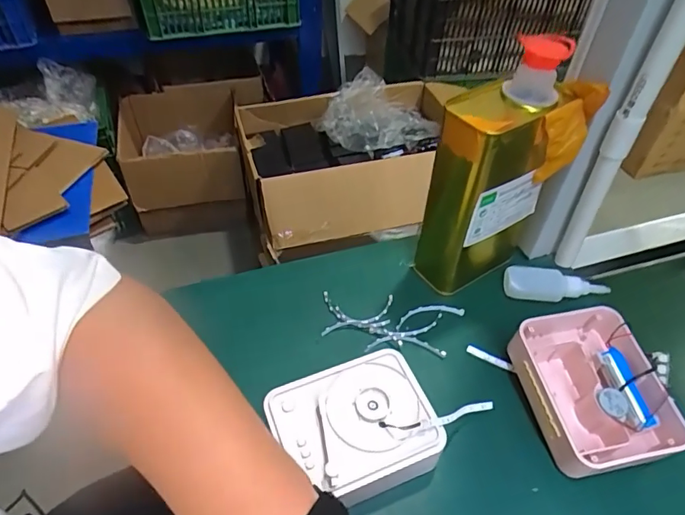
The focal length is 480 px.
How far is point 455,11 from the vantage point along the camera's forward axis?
138.1 cm

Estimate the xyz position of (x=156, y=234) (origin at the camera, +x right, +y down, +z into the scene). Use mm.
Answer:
(-599, -73, 1535)

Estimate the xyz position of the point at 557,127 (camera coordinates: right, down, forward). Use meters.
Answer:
(0.178, -0.108, 0.395)

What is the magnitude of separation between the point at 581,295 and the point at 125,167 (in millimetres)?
1274

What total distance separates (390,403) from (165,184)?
1224 millimetres

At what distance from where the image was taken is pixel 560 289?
500 millimetres

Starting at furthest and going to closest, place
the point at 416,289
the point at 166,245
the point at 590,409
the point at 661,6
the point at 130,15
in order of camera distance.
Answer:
the point at 166,245 → the point at 130,15 → the point at 416,289 → the point at 590,409 → the point at 661,6

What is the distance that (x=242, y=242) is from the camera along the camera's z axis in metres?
1.56

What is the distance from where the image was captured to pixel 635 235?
2.248 feet

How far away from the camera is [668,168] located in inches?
73.84

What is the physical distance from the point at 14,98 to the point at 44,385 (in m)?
1.44

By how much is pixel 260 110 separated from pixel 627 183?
4.906ft

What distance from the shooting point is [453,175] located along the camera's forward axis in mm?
452

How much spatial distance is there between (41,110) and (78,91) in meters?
0.12

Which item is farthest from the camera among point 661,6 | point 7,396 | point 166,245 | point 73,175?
point 166,245

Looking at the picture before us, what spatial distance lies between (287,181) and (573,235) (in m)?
0.84

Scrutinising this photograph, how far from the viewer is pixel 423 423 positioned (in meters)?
0.37

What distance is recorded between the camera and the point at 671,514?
0.40m

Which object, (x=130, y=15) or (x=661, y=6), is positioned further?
(x=130, y=15)

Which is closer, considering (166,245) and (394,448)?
(394,448)

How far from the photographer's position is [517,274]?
0.50 m

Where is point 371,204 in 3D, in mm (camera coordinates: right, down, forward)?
(83, -150, 1348)

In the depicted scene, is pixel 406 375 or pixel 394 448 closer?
pixel 394 448
